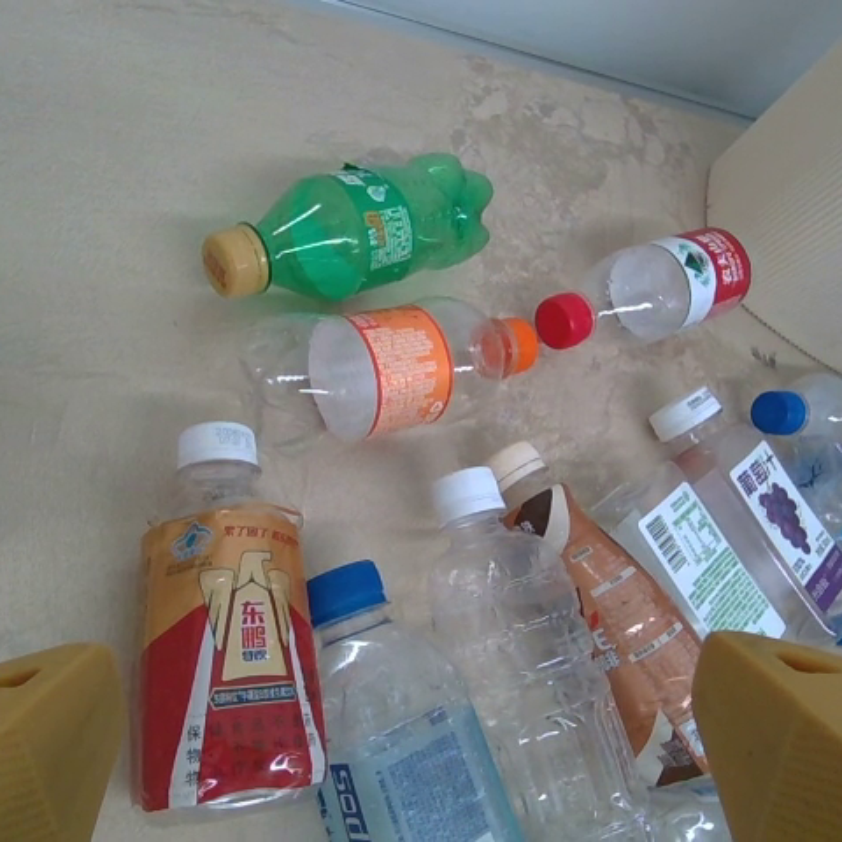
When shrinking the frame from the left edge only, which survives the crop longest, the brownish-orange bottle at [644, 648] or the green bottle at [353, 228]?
the brownish-orange bottle
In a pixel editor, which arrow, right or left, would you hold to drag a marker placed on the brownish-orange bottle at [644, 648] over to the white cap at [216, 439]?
left
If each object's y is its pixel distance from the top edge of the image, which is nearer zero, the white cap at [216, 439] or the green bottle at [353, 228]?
the green bottle
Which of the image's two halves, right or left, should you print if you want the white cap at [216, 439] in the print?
left
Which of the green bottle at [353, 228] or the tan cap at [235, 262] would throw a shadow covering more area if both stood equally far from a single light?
the green bottle
